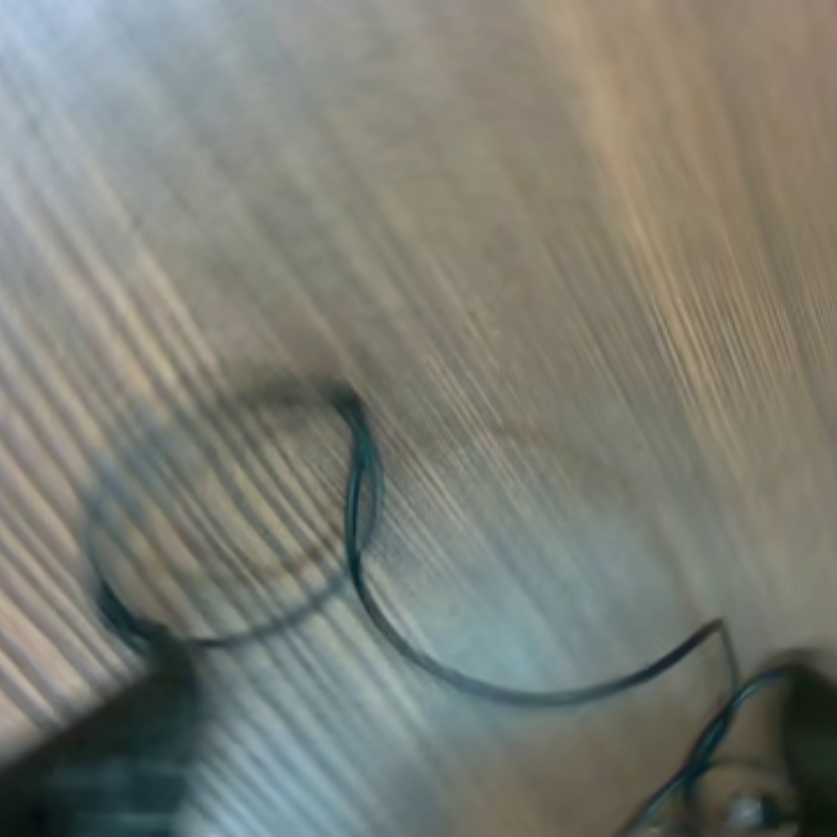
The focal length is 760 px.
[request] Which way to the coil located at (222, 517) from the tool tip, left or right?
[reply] Left.
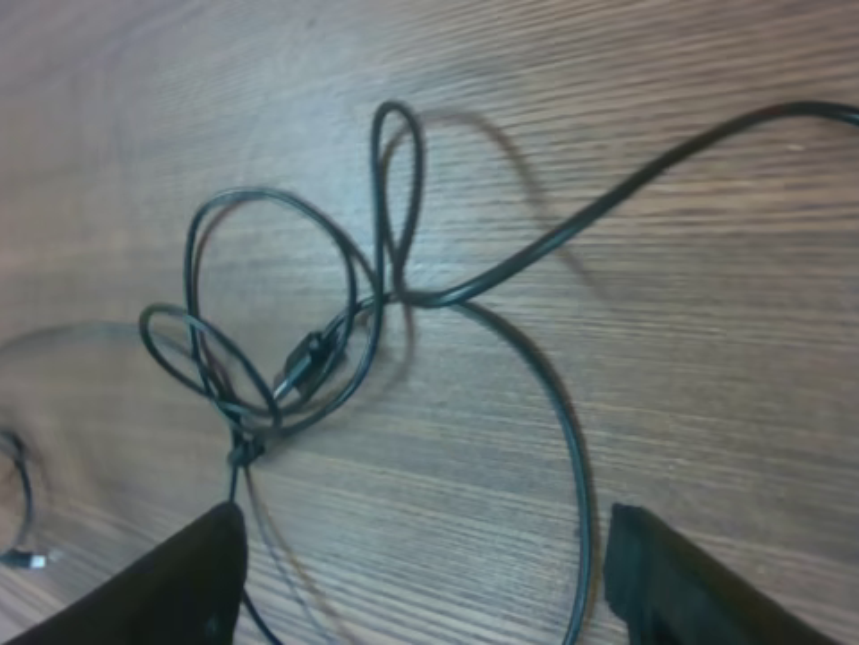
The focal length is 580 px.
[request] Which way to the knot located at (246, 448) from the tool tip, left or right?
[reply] Left.
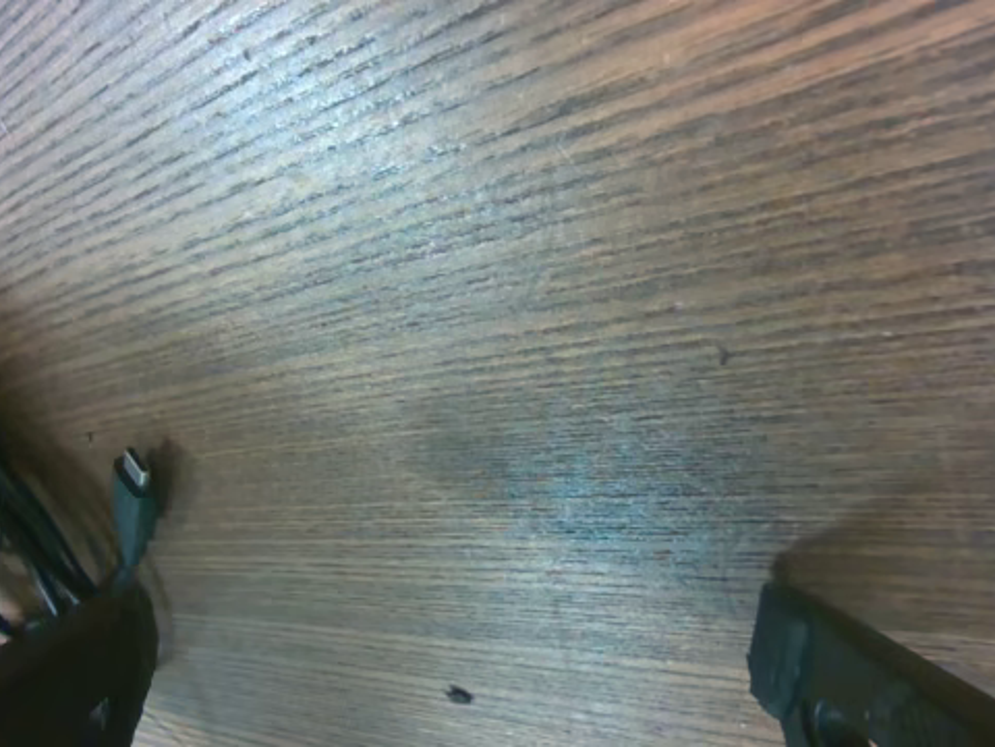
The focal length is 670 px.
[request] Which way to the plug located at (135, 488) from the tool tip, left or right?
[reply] Left.
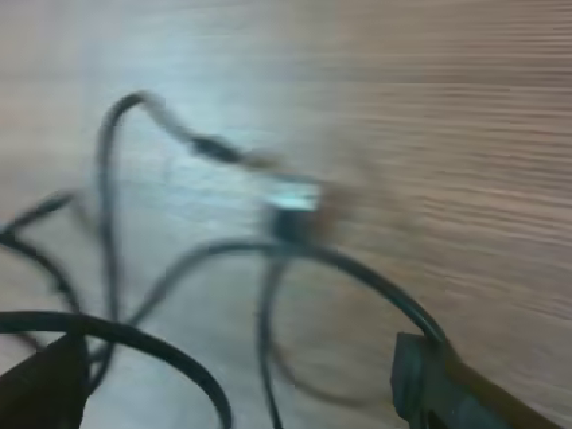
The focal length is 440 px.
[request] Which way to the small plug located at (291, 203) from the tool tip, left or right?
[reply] Right.
